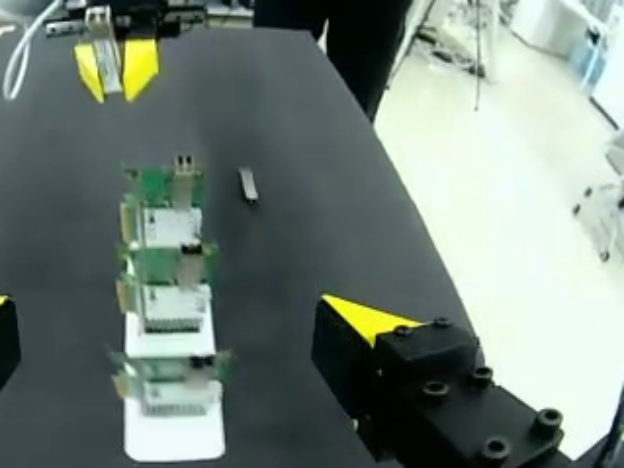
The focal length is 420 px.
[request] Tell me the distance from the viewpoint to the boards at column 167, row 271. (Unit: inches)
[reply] Looks like 10.4 inches.
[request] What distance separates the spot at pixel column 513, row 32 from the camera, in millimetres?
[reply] It's 4076 millimetres away.
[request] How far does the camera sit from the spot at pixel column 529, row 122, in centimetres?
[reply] The depth is 262.6 centimetres.
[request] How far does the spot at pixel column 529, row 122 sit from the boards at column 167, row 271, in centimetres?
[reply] Best guess: 300.5 centimetres.
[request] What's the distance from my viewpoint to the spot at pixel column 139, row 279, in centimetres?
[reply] The spot at pixel column 139, row 279 sits about 26.7 centimetres away.
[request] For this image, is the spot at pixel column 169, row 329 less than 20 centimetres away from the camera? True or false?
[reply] False
